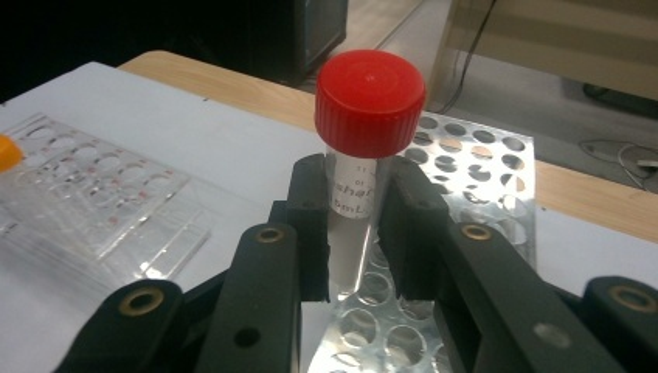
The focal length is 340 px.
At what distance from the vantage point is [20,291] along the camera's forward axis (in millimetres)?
247

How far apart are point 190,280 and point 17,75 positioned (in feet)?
3.052

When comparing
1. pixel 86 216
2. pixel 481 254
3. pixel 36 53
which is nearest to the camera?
pixel 481 254

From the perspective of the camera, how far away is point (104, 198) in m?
0.221

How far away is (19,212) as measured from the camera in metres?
0.213

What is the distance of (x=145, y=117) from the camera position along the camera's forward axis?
1.298ft

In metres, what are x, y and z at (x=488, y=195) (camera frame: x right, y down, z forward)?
(0.110, 0.006, 0.233)

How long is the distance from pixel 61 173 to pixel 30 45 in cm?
87.1

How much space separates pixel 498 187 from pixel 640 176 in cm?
167.8

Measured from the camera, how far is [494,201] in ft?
0.753

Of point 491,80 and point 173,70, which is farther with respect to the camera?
point 491,80

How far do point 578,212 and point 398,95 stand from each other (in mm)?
391

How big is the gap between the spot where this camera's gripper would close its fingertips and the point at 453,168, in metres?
0.163

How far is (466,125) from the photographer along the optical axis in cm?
28.8

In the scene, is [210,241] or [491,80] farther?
[491,80]

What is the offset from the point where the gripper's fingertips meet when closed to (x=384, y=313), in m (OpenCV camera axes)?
(0.020, 0.059, 0.061)

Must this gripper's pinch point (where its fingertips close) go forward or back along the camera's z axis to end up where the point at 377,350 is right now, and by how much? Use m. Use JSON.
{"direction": "forward", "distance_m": 0.049}

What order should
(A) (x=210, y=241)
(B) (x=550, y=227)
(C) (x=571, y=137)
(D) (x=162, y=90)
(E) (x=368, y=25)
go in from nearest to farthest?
(A) (x=210, y=241) < (B) (x=550, y=227) < (D) (x=162, y=90) < (C) (x=571, y=137) < (E) (x=368, y=25)

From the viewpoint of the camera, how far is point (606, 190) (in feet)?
1.243

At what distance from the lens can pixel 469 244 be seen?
68 mm

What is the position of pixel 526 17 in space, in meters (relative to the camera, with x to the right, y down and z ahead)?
(0.701, -0.595, 1.184)

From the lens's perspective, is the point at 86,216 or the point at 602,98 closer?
the point at 86,216

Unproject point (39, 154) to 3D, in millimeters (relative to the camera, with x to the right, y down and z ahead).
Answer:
(-214, -23, 248)

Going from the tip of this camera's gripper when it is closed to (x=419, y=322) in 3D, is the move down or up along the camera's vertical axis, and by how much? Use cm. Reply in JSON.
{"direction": "down", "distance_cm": 6.2}

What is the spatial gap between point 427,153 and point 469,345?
21.2 centimetres

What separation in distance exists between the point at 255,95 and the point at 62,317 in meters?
0.336

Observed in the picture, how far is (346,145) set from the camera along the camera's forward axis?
60mm
